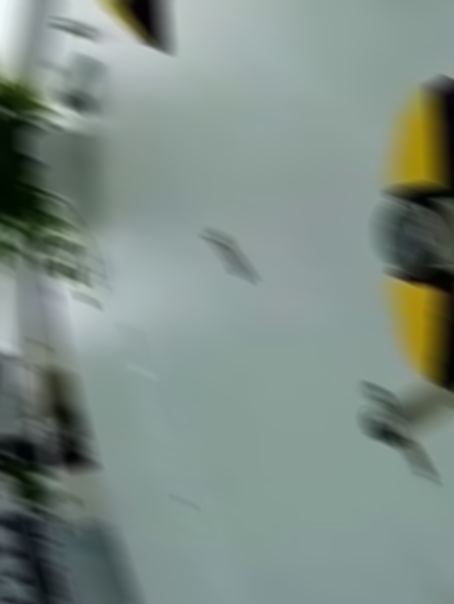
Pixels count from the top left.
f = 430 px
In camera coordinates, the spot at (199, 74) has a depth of fourteen inches.
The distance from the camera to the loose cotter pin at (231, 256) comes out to thirteen inches.
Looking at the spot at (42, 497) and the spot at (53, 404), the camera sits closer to the spot at (42, 497).
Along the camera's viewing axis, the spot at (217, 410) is fifteen inches out.
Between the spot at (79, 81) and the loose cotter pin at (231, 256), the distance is twenty-seven inches.
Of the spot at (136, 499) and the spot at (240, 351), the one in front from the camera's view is the spot at (240, 351).
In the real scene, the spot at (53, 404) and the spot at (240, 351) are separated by one hundred forty-four inches, point to point.
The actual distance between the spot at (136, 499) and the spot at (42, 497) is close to one hundred eleven inches.
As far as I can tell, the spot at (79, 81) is thirty inches from the camera.
